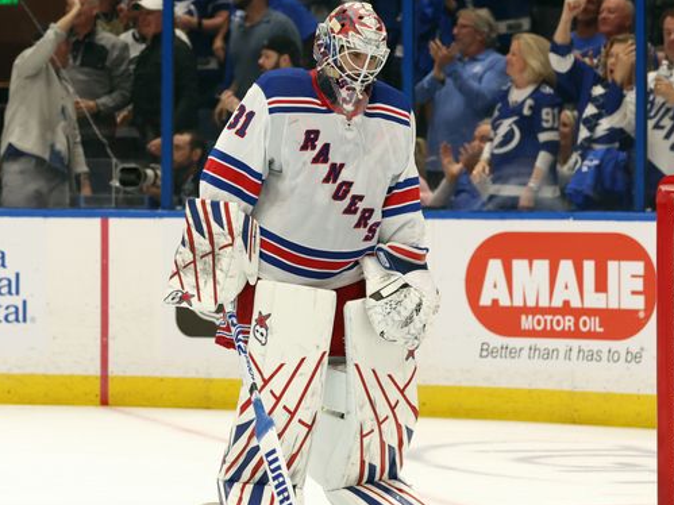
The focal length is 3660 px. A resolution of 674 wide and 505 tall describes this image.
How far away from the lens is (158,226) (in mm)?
15596

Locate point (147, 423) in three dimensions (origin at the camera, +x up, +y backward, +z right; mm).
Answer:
(-672, -14409, -743)

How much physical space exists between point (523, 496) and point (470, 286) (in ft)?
13.3

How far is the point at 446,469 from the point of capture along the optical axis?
12.1 m

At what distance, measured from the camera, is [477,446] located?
43.3ft

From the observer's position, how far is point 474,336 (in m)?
14.9

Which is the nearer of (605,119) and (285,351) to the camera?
(285,351)

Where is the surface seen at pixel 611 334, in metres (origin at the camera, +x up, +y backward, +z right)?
(-0.32, -14.37, 1.07)

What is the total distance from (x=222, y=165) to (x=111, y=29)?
7.49m

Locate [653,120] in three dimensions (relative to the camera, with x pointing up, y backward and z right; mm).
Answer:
(528, -14700, 1267)

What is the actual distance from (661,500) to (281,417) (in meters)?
0.94

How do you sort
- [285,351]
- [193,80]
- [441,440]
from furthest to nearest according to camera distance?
[193,80], [441,440], [285,351]

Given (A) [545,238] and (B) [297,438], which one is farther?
(A) [545,238]

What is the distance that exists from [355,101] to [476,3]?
264 inches

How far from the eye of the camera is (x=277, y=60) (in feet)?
52.1

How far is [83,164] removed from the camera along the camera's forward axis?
16083mm

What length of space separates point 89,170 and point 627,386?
2.95 metres

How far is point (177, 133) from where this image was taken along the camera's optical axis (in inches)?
627

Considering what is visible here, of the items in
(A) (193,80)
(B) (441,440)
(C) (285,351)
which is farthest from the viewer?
(A) (193,80)

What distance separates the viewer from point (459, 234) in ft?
49.0

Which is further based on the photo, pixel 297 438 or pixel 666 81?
pixel 666 81

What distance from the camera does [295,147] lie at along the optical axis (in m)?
8.88

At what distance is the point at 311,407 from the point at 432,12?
23.0 ft
